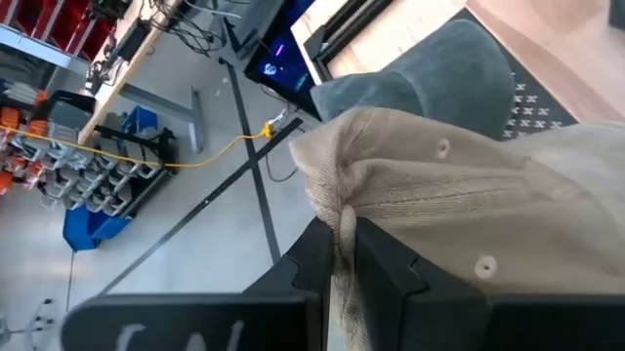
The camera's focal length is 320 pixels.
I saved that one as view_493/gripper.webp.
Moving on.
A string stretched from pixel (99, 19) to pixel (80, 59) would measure 6.5 ft.
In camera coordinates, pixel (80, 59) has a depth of 12.1 ft.
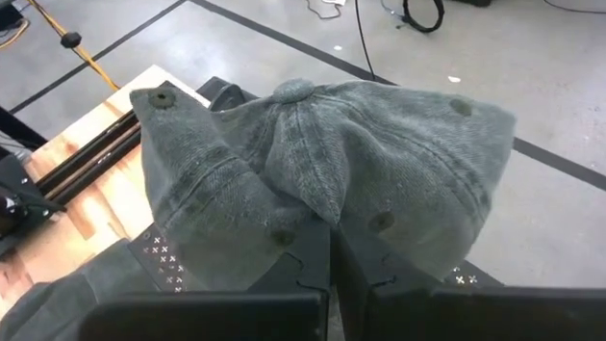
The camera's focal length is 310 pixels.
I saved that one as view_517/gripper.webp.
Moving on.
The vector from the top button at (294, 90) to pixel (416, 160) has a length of 0.2 ft.
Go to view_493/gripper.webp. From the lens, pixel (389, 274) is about 0.2 ft away.
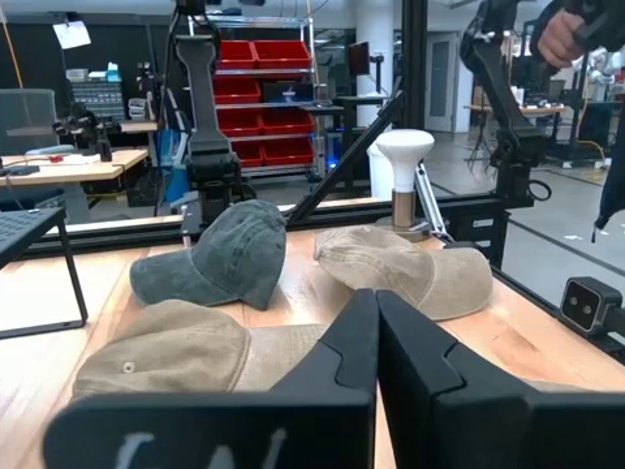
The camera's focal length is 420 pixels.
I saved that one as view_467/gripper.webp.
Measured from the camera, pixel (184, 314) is 1.3 ft away.
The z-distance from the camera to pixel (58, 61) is 14.6 ft.
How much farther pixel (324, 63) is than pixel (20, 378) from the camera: 14.1 ft.
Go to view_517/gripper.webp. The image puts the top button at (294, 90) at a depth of 0.4 ft.
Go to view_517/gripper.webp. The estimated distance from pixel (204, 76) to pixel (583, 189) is 6.8 ft.
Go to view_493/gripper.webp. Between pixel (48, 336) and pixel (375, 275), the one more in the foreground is pixel (375, 275).
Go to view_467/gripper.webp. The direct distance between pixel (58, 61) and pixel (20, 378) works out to 16.5 ft.
